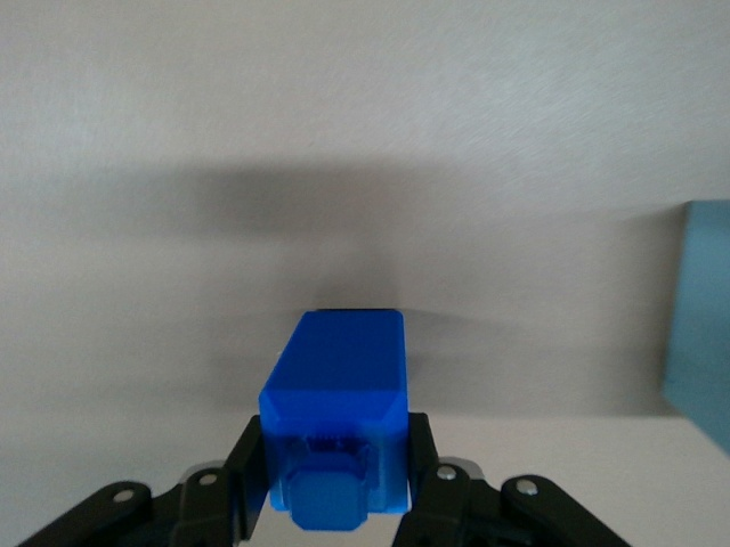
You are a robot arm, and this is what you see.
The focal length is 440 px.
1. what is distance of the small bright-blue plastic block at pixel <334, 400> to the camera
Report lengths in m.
0.130
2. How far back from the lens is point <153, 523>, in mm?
98
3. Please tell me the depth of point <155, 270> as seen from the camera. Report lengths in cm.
20.4
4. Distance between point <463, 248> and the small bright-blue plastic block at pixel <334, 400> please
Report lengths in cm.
9.5
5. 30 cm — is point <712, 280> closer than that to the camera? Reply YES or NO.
YES
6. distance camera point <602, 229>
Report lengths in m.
0.187
